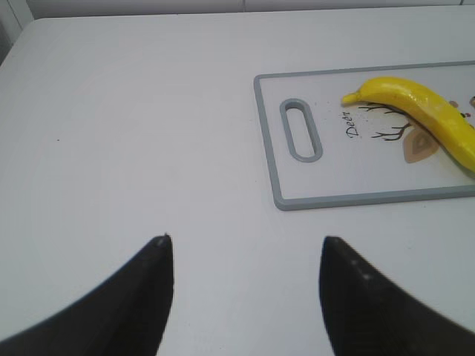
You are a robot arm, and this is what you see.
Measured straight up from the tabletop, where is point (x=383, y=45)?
0.0 centimeters
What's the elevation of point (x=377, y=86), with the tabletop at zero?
3.3 centimeters
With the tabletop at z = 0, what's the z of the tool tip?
22.2 centimeters
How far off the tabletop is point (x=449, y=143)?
2.4 centimeters
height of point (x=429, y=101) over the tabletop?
3.8 centimeters
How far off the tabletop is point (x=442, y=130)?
2.8 centimeters
